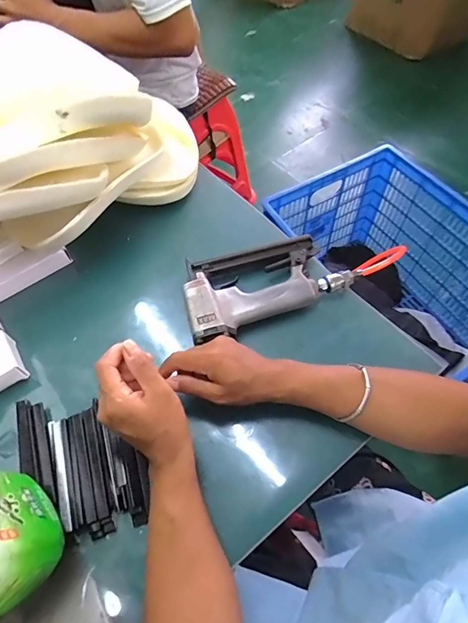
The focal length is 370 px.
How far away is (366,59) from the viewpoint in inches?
88.86

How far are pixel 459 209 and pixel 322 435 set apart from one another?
0.962 metres

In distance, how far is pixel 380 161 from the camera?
119.0 centimetres

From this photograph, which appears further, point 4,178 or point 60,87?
point 60,87

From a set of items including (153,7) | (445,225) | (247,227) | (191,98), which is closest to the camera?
(247,227)

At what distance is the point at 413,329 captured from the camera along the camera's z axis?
1.305 m

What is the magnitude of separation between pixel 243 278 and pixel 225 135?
0.911 meters

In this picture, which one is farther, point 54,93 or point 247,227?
point 247,227

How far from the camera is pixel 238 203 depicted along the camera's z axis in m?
0.599

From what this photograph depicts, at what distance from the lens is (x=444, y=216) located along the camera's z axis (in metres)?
1.138

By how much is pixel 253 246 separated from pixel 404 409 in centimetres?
33.9

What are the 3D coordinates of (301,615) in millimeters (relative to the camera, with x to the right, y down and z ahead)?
(80, 359, 441)

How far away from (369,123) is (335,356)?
2.077 metres

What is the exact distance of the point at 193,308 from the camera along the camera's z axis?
1.496 ft

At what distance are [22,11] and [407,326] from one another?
131.9 centimetres

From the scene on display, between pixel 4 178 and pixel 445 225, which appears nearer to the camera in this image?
pixel 4 178

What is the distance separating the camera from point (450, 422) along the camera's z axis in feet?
1.169

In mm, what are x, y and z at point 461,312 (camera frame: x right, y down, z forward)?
(766, 4, 1260)

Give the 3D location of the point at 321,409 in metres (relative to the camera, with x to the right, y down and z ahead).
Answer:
(0.091, 0.101, 0.388)

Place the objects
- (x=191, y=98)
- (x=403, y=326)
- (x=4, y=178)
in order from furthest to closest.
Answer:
(x=403, y=326), (x=191, y=98), (x=4, y=178)

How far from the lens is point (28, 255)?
0.519 m

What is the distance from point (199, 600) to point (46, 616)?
0.532 feet

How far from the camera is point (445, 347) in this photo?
1.254 meters
